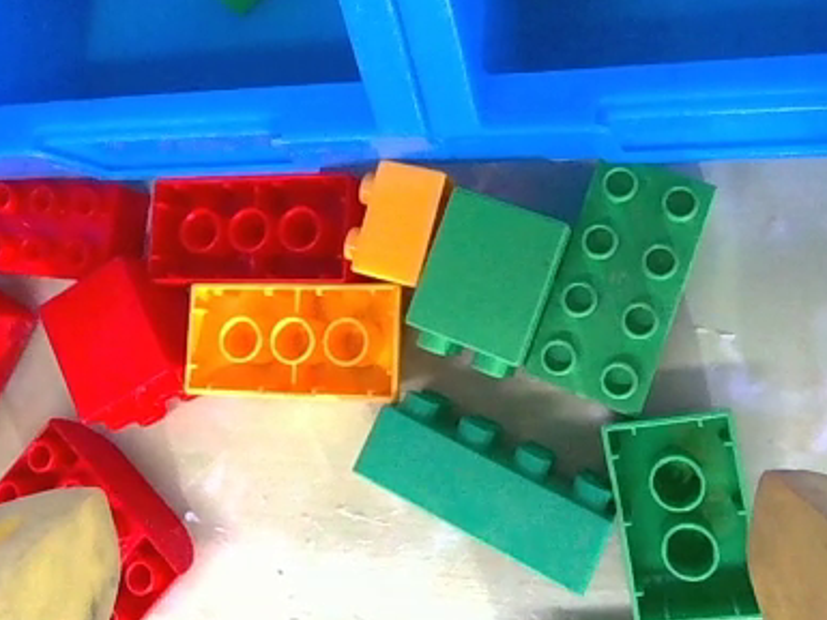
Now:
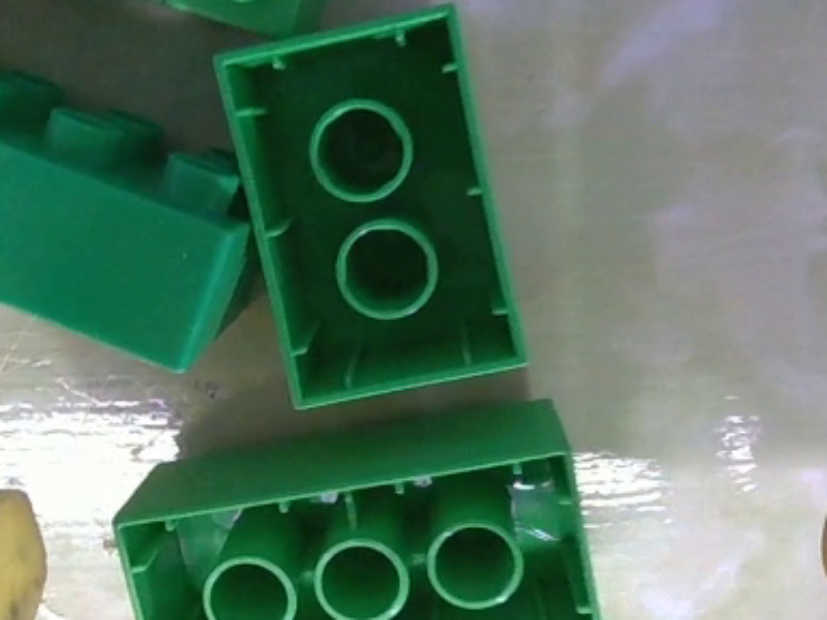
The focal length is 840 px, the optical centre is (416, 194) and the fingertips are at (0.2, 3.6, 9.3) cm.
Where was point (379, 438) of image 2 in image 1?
out of view
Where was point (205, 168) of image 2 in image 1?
[594, 485]
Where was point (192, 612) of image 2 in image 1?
out of view
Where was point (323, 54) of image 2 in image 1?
[658, 429]
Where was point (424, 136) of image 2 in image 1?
[712, 478]
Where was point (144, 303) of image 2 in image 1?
[563, 556]
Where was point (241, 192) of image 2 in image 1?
[612, 499]
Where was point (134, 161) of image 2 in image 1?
[551, 475]
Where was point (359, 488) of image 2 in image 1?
out of view
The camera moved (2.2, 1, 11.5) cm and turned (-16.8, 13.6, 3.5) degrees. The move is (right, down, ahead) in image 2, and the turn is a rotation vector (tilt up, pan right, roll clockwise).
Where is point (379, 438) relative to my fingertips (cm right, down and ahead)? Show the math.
Same point in image 1: out of view, so can't triangulate
Depth ≈ 12.7 cm
Right of the camera = (x - centre x) * depth / focal length = (379 - 416) * 12.7 / 840 = -0.6 cm
Down from the camera = (y - centre y) * depth / focal length = (438 - 194) * 12.7 / 840 = 3.7 cm
From the fingertips = (right, down, depth) - fingertips = (-0.6, 3.7, 12.7) - (0.2, 3.6, 9.3) = (-0.8, 0.1, 3.4) cm
Is that point where the fingertips would close? no
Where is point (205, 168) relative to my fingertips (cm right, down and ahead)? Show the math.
Same point in image 1: (594, 485)
Lens distortion: small
Without the rotation = (594, 485) rotated by (16.8, -13.6, -3.5) degrees = (396, 219)
Shift in x = 396 - 205 = 191 px
Pixels from centre = 396 - 416 = -20 px
Depth = (focal length * move right - pixels from centre * move ahead) / shift = (840 * 2.2 - (-20) * 11.5) / 191 = (1848 - (-230)) / 191 = 2078 / 191 = 10.9 cm
Right of the camera = (x - centre x) * depth / focal length = (205 - 416) * 10.9 / 840 = -2.7 cm
Down from the camera = (y - centre y) * depth / focal length = (168 - 194) * 10.9 / 840 = -0.3 cm
From the fingertips = (right, down, depth) - fingertips = (-2.7, -0.3, 10.9) - (0.2, 3.6, 9.3) = (-2.9, -3.9, 1.6) cm
Is that point where the fingertips would close? no
